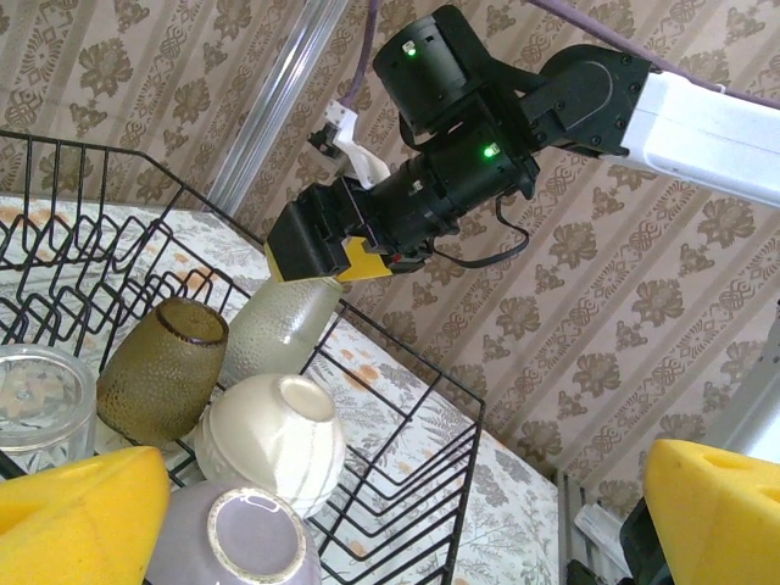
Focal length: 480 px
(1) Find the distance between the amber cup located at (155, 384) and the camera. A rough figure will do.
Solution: In camera coordinates, the amber cup located at (155, 384) has a depth of 30 cm.
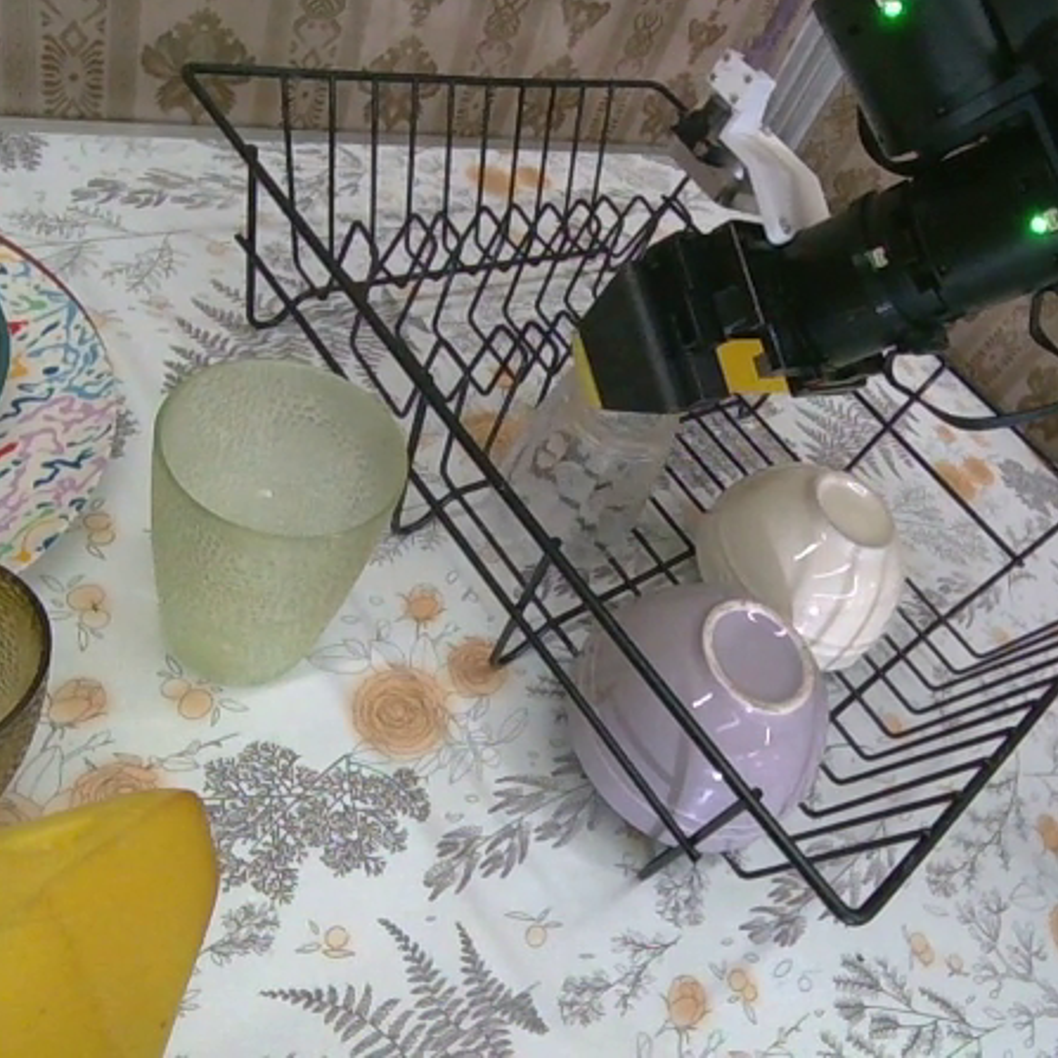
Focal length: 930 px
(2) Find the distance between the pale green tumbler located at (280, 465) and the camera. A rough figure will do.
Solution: In camera coordinates, the pale green tumbler located at (280, 465) has a depth of 31 cm.
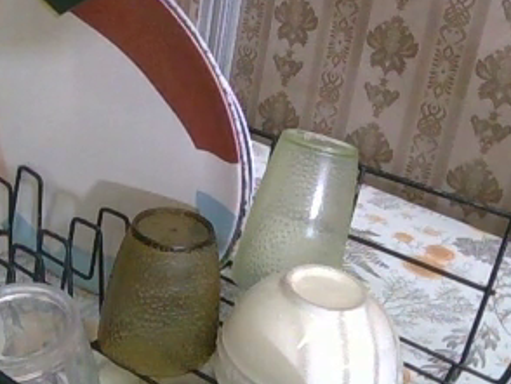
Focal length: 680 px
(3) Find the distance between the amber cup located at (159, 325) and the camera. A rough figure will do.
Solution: In camera coordinates, the amber cup located at (159, 325) has a depth of 38 cm.
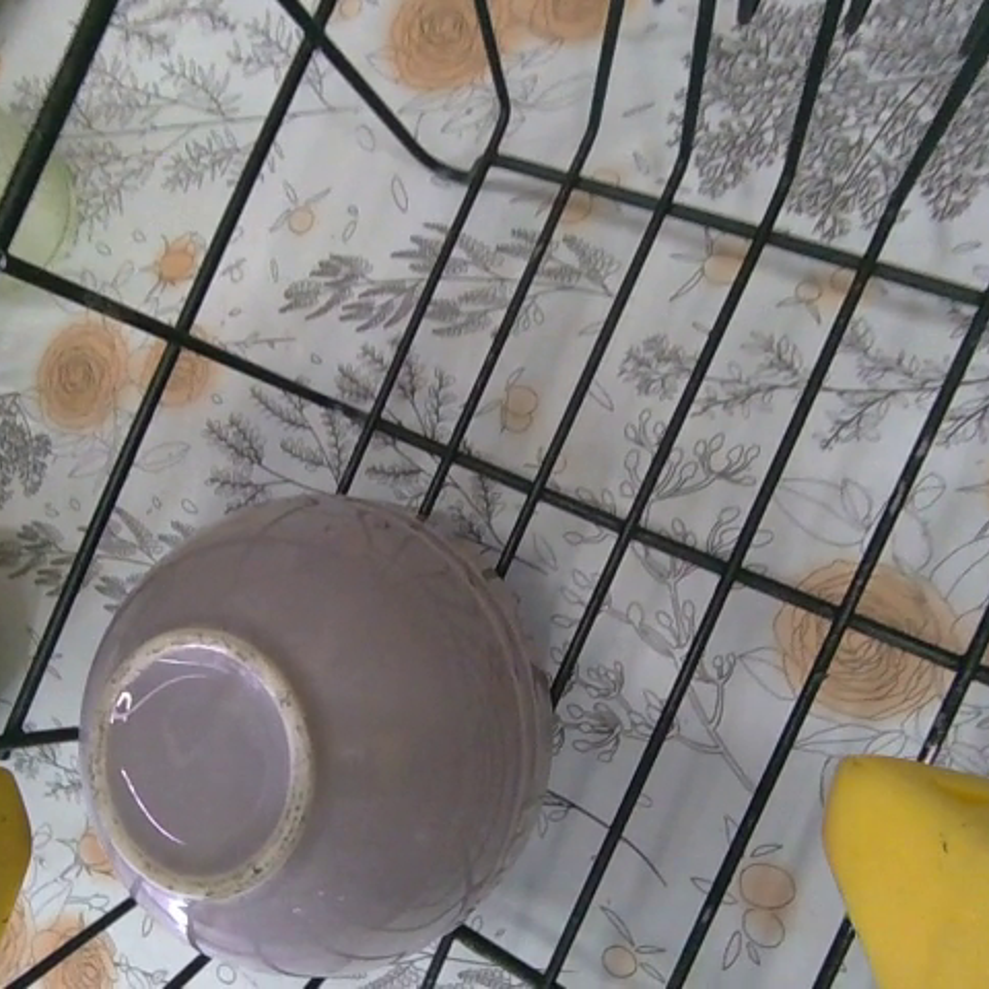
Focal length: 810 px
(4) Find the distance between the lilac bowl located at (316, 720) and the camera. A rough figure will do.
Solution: In camera coordinates, the lilac bowl located at (316, 720) has a depth of 15 cm.
